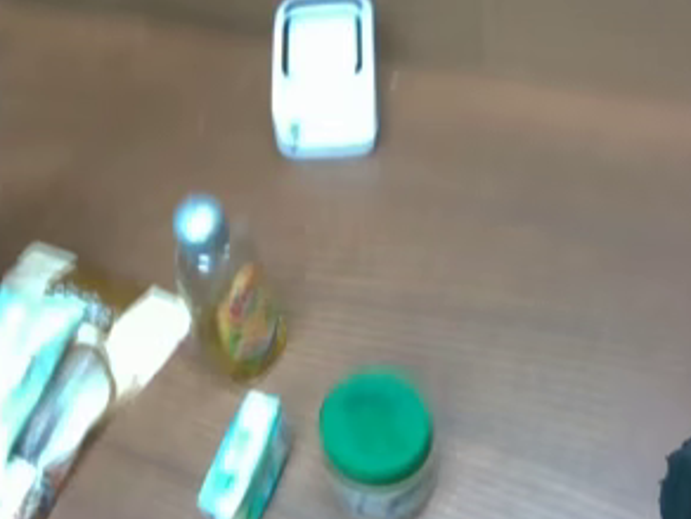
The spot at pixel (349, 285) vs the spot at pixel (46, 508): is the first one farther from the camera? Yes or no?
yes
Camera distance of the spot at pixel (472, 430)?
0.534 m
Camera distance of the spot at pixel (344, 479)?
0.452 m
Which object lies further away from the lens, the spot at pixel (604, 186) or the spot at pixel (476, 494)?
the spot at pixel (604, 186)
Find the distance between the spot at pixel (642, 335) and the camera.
0.562 m
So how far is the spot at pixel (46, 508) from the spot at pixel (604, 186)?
0.490 m
